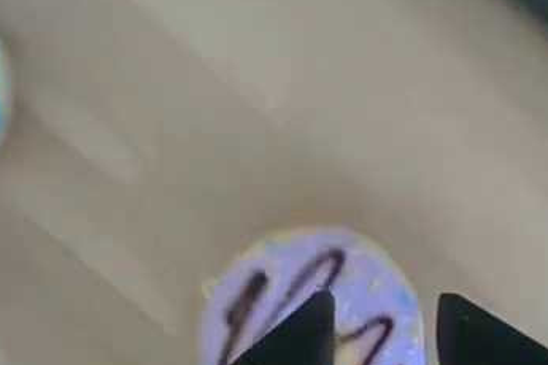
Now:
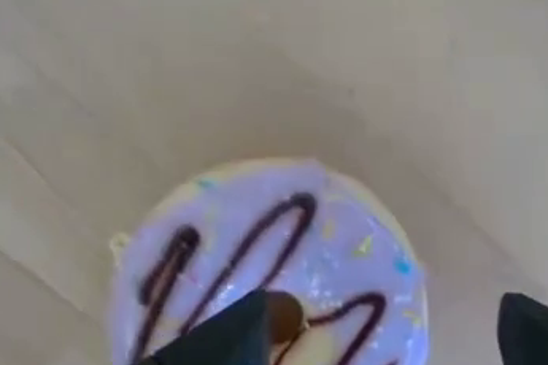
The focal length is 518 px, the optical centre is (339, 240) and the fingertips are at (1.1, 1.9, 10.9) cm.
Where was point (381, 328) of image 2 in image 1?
[390, 341]
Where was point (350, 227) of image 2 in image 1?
[367, 271]
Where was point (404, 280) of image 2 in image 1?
[405, 307]
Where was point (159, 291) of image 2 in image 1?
[239, 316]
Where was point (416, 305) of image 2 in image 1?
[415, 325]
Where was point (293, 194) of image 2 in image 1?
[329, 249]
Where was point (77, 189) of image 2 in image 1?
[175, 248]
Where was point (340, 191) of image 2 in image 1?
[361, 246]
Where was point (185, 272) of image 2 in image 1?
[257, 302]
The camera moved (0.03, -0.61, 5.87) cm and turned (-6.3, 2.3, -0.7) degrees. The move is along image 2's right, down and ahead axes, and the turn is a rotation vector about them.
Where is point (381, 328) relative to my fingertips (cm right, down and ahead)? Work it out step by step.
In image 1: (390, 341)
Lens distortion: small
Without the rotation = (390, 341) rotated by (6.3, -2.3, 0.7) degrees = (368, 283)
Disparity in y = 283 − 328 = -45 px
Pixels from centre = 283 − 240 = 43 px
Depth = (focal length × move down − pixels from centre × move ahead) / disparity = (518 × (-0.61) − 43 × 5.87) / (-45) = (-315.98 − 252.41) / (-45) = -568.39 / (-45) = 12.6 cm
Right of the camera = (x − centre x) × depth / focal length = (381 − 339) × 12.6 / 518 = 1.0 cm
Down from the camera = (y − centre y) × depth / focal length = (328 − 240) × 12.6 / 518 = 2.1 cm
From the fingertips = (right, down, depth) − fingertips = (1.0, 2.1, 12.6) − (1.1, 1.9, 10.9) = (-0.1, 0.2, 1.7) cm
Would closing now pinch that exact spot? maybe
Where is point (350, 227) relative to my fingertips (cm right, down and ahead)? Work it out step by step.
In image 1: (367, 271)
Lens distortion: small
Without the rotation = (367, 271) rotated by (6.3, -2.3, 0.7) degrees = (346, 214)
Disparity in y = 214 − 227 = -13 px
Pixels from centre = 214 − 240 = -26 px
Depth = (focal length × move down − pixels from centre × move ahead) / disparity = (518 × (-0.61) − (-26) × 5.87) / (-13) = (-315.98 − (-152.62)) / (-13) = -163.36 / (-13) = 12.6 cm
Right of the camera = (x − centre x) × depth / focal length = (350 − 339) × 12.6 / 518 = 0.3 cm
Down from the camera = (y − centre y) × depth / focal length = (227 − 240) × 12.6 / 518 = -0.3 cm
From the fingertips = (right, down, depth) − fingertips = (0.3, -0.3, 12.6) − (1.1, 1.9, 10.9) = (-0.8, -2.2, 1.7) cm
Would closing now pinch that exact spot? no
